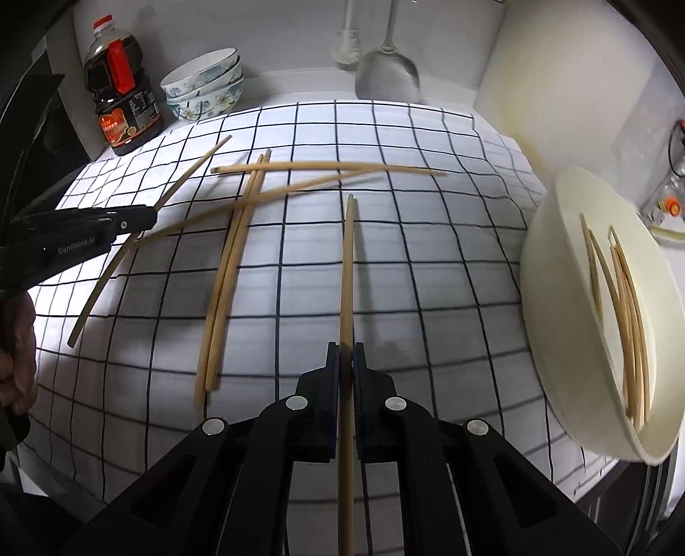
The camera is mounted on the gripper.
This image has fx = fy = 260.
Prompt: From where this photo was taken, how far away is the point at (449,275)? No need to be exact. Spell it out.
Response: Nineteen centimetres

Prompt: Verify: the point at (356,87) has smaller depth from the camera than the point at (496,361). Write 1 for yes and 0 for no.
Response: 0

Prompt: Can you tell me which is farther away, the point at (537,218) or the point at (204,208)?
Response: The point at (204,208)

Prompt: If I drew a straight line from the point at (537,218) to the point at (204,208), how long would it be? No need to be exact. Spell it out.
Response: Twenty-nine centimetres

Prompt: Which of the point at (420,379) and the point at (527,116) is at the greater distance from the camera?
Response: The point at (527,116)

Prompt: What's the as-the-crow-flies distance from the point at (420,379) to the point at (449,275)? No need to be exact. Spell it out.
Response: Eight centimetres

